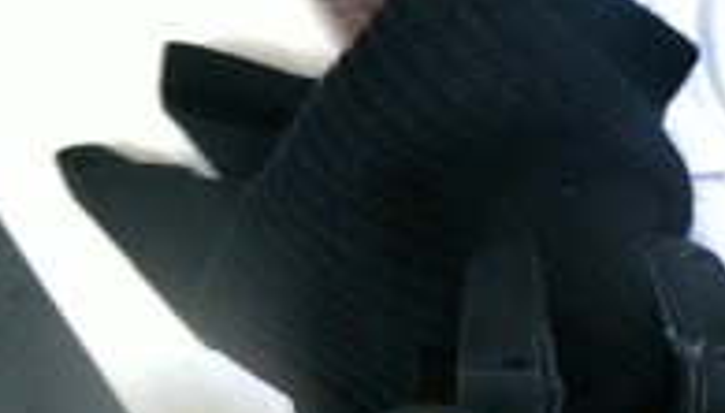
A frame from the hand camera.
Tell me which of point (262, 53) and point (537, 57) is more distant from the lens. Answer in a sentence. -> The farther one is point (262, 53).
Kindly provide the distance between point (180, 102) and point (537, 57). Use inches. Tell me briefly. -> About 9 inches.
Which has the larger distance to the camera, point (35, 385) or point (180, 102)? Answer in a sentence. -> That would be point (35, 385).
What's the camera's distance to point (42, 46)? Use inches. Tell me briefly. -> 13 inches.
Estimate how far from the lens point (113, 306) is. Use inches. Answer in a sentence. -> The depth is 14 inches.
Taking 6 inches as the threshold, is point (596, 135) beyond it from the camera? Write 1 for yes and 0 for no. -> 0
